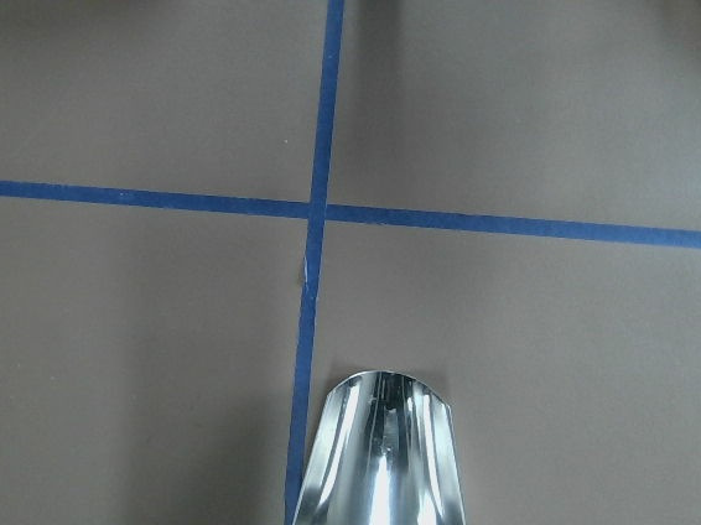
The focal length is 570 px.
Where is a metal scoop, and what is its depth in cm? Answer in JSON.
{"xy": [379, 495], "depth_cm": 32.4}
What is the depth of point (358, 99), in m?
0.347
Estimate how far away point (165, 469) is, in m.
0.355
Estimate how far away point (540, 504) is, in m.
0.339
